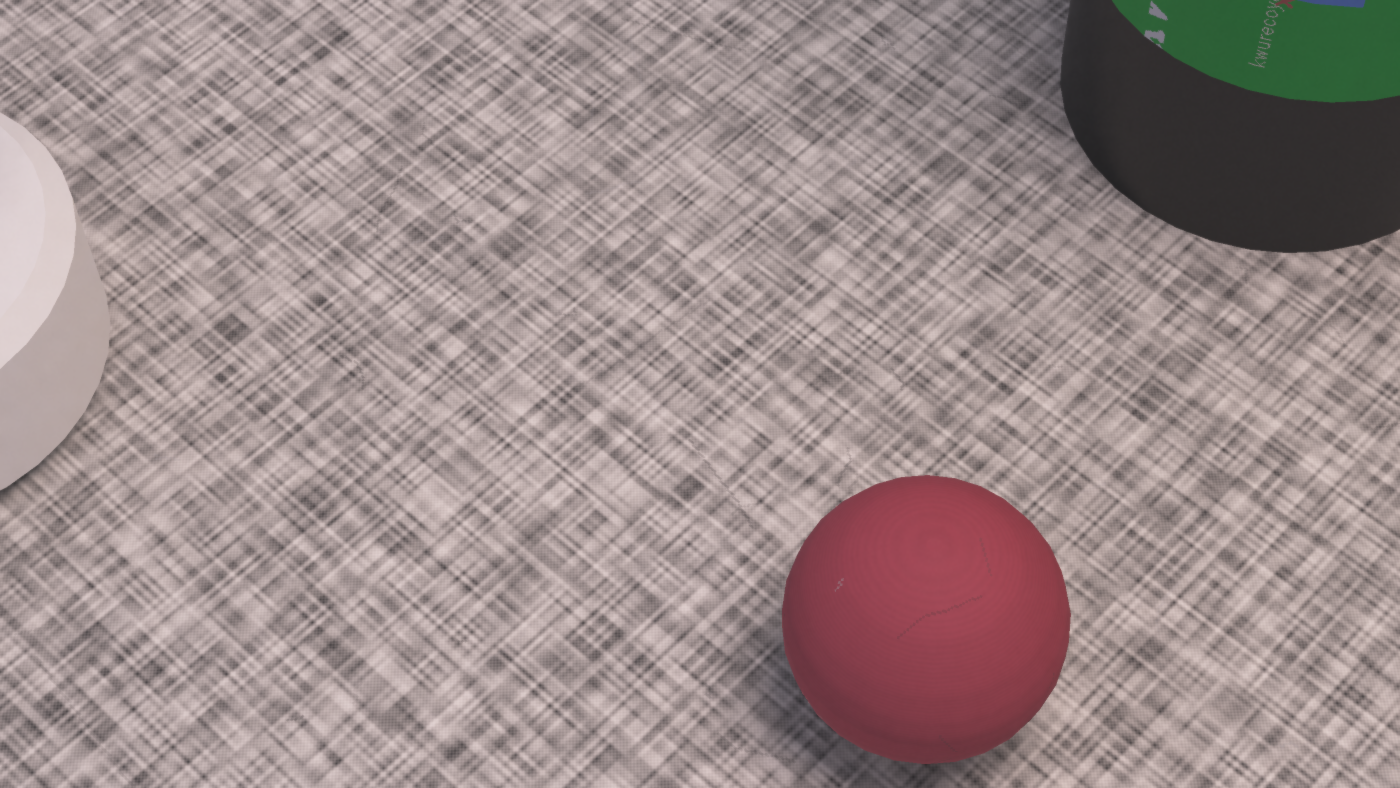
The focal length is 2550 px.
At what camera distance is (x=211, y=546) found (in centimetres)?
41.4

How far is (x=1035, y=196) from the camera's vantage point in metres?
0.453

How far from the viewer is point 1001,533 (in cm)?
36.6

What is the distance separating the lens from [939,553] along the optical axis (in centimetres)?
36.2

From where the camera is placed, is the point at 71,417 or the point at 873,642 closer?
the point at 873,642

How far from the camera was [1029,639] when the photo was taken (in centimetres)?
36.3

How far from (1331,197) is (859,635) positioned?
12.9cm

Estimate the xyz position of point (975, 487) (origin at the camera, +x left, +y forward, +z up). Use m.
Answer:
(-0.041, 0.376, -0.014)

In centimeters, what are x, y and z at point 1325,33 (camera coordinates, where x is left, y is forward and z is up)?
(-9.8, 39.9, 5.6)

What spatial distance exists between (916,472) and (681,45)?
102mm

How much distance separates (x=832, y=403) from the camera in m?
0.428

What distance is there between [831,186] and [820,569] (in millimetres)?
106

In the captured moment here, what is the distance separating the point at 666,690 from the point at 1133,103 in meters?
0.129

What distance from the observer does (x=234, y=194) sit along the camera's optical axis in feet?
1.495

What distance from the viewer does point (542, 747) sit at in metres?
0.393

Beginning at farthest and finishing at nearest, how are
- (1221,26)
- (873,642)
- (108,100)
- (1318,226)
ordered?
(108,100) → (1318,226) → (1221,26) → (873,642)

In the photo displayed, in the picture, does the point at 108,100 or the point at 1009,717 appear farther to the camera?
the point at 108,100
